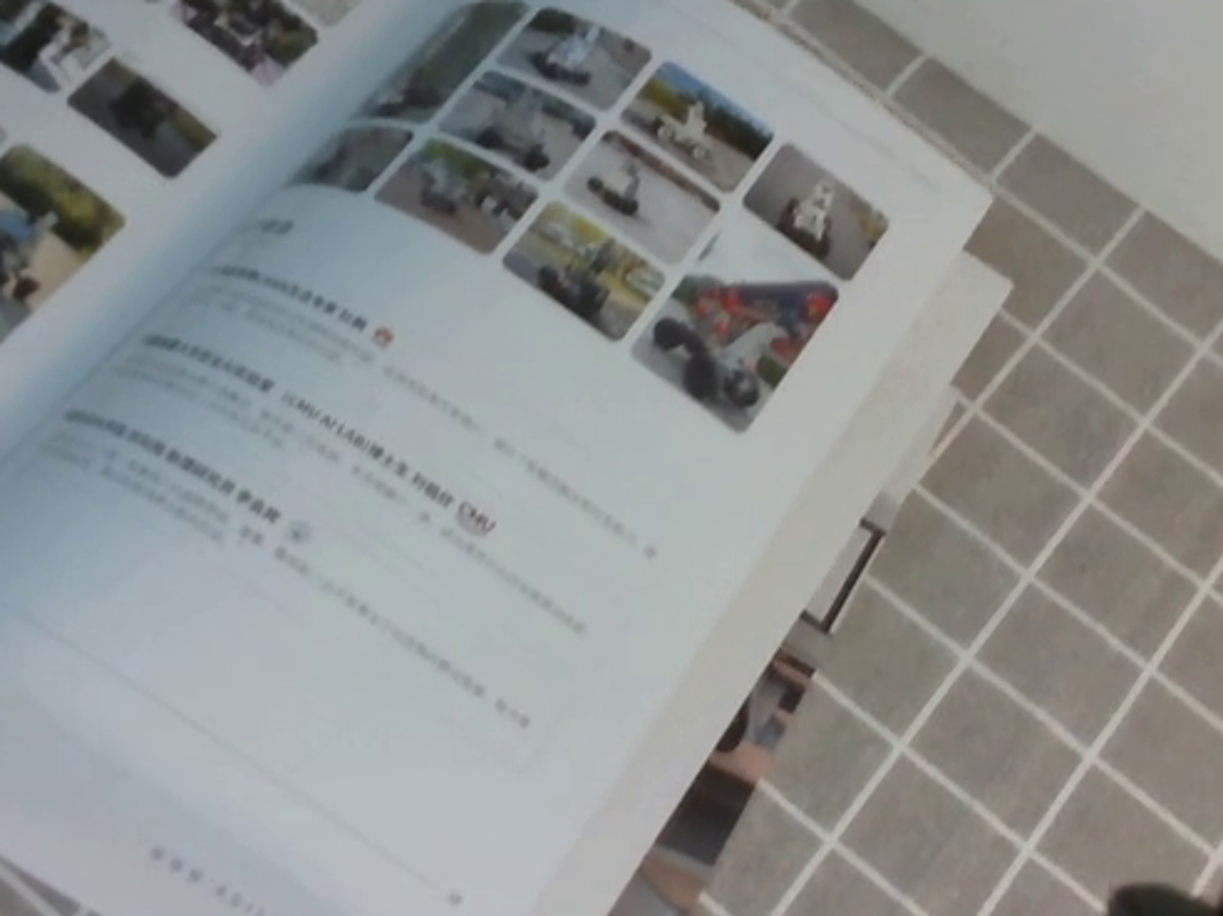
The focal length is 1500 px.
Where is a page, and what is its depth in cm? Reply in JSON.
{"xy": [375, 549], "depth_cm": 38.6}
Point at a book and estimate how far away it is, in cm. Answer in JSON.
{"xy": [380, 381], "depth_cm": 40.4}
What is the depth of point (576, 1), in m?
0.473
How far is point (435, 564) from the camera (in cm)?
38.7
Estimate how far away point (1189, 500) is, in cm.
53.0
